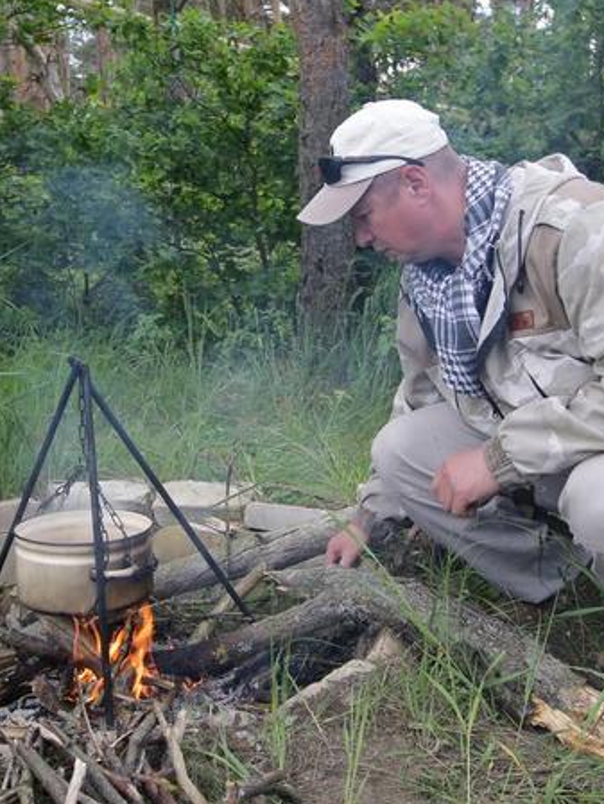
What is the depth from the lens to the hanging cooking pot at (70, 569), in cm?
267.4
